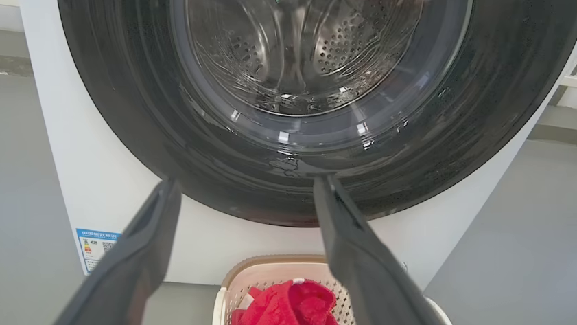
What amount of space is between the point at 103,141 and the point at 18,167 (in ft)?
1.465

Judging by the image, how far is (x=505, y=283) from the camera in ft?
2.297

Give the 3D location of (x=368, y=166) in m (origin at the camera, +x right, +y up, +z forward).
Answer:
(0.089, -0.005, 0.390)

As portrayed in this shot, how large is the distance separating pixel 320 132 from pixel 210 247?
236 mm

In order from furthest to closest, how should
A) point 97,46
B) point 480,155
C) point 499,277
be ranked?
point 499,277
point 480,155
point 97,46

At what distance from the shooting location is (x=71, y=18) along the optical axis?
0.847 feet

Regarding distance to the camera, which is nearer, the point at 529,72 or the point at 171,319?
the point at 529,72

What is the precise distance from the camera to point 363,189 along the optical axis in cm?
39.9

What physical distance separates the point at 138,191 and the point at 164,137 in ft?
0.364

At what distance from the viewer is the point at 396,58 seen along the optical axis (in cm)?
36.3

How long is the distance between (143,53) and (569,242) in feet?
3.298

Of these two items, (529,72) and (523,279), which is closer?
(529,72)

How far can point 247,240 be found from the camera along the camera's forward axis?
0.488 m

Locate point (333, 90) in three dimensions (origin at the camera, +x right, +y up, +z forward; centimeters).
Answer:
(5.2, 8.2, 38.7)

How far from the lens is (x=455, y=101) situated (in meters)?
0.351

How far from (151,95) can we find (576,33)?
394mm

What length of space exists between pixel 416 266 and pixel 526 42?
0.365 m

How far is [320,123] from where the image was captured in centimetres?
40.3

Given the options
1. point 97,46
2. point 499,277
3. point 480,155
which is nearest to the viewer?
point 97,46

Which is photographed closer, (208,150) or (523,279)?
(208,150)

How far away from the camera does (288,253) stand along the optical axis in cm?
50.7

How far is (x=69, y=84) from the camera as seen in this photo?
0.312 meters

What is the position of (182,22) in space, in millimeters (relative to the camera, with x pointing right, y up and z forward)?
(-104, 138, 313)
